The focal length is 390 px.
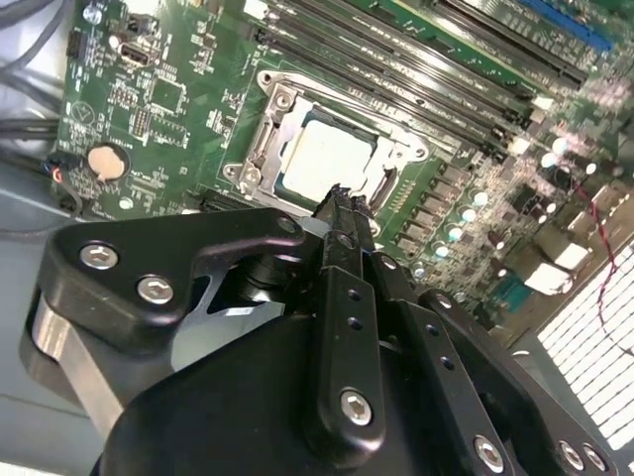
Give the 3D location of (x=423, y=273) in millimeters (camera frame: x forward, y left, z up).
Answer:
(262, -72, -25)

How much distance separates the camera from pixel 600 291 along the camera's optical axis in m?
0.214

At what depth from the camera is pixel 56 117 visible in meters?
0.226

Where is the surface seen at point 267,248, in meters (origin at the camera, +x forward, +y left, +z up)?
(0.102, 0.012, -0.003)

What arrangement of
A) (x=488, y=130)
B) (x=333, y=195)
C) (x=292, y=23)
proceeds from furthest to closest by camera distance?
1. (x=488, y=130)
2. (x=292, y=23)
3. (x=333, y=195)

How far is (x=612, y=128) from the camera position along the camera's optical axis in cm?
21.6

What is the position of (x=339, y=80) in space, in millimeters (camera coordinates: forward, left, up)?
(202, -12, 80)

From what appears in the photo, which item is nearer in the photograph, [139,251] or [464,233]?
[139,251]

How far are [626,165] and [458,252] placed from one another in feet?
0.341

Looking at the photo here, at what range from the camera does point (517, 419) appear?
88mm

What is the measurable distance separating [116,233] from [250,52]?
0.151 m

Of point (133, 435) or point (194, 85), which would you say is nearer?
point (133, 435)

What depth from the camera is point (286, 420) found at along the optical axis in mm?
63

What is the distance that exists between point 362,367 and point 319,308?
0.020 metres

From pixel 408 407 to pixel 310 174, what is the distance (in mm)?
162

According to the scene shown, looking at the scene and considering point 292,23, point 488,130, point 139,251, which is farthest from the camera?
point 488,130

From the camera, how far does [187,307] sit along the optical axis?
7.2 cm

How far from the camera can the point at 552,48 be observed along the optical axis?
196 millimetres

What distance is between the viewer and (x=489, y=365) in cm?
9.8

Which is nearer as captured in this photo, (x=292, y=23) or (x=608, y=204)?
(x=292, y=23)

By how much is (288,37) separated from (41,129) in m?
0.155

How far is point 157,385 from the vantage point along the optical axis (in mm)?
60

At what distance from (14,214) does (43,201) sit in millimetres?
19
